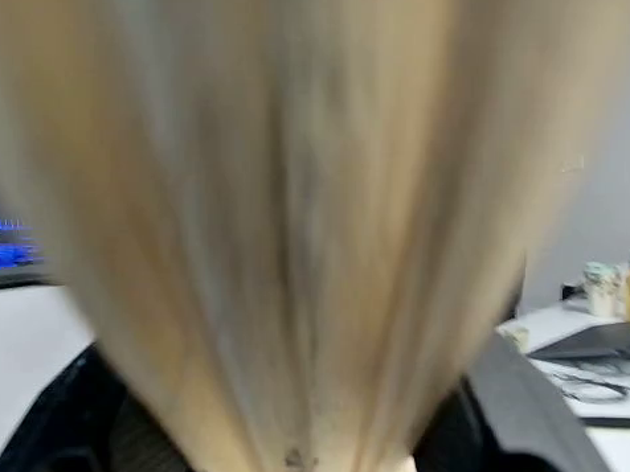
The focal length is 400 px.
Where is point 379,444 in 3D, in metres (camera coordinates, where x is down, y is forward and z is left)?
(0.035, 0.067, -0.011)

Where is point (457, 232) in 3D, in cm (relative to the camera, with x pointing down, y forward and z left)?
(-0.1, 5.5, -1.9)

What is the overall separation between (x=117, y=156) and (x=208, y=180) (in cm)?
1.3

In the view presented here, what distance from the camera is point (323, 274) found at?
0.06 meters

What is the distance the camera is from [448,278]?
57 mm

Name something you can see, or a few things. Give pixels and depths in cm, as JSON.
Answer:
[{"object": "held leg", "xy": [291, 238], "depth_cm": 5.6}]

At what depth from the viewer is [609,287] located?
1075 mm

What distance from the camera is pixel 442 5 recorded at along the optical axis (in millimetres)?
48

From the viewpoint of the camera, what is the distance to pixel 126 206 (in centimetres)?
5.7

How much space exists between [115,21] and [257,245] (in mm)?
33

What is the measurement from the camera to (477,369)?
0.06m

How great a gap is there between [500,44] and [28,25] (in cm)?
5.8

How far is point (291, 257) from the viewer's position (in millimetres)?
57

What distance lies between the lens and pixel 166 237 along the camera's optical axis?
0.06 m
